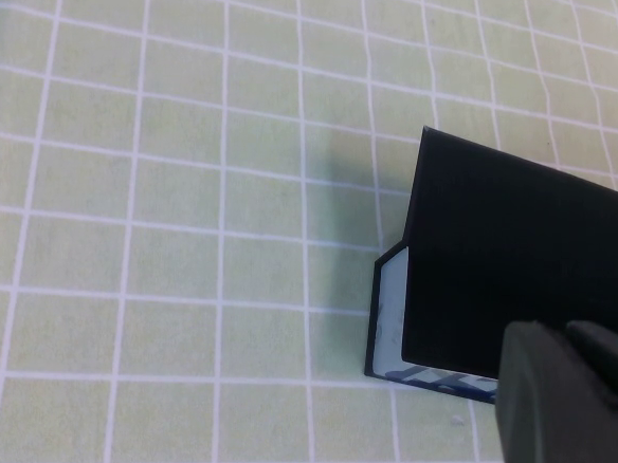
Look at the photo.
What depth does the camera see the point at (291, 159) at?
The depth is 39.3 cm.
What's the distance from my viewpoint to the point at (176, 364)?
It's 32.0 cm away.
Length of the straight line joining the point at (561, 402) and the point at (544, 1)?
Approximately 53.3 cm.
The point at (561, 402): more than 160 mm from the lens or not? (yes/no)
No
